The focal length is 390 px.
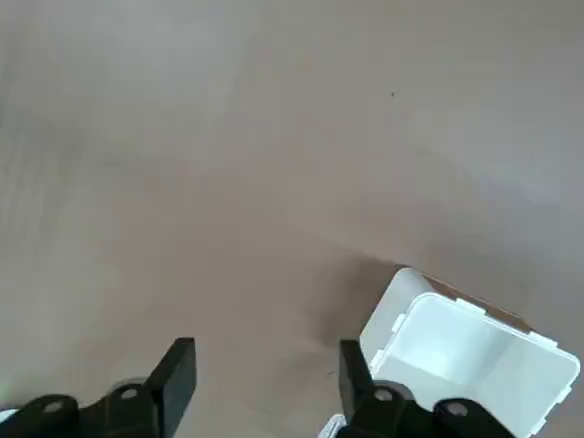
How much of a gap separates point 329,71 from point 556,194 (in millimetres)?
332

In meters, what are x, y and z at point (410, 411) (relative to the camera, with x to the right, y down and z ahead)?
(0.031, 0.051, 0.101)

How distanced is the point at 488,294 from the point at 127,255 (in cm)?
50.1

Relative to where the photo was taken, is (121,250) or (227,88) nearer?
(227,88)

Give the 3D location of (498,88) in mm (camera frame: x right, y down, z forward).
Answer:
(249, -157, 472)

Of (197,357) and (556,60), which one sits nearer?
(556,60)

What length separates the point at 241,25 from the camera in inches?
18.22

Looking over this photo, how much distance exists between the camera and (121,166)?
505 mm

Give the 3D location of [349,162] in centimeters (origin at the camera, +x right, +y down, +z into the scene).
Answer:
(7.2, -7.1, 49.7)

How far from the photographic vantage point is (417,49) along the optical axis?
1.524 ft

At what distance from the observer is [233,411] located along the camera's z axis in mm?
588

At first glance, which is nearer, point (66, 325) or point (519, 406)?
point (519, 406)

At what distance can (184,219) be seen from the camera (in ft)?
1.702

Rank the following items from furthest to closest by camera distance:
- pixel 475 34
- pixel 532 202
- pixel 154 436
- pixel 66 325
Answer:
pixel 66 325
pixel 532 202
pixel 475 34
pixel 154 436

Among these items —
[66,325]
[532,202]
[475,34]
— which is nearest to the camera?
[475,34]

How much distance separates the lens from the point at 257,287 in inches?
21.21

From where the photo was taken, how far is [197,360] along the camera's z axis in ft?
1.863

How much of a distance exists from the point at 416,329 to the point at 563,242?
0.741 feet

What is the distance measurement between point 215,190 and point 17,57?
290mm

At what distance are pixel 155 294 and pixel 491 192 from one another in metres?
0.473

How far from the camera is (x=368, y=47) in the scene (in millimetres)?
465

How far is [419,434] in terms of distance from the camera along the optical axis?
0.094m

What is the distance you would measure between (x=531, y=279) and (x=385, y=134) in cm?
28.5
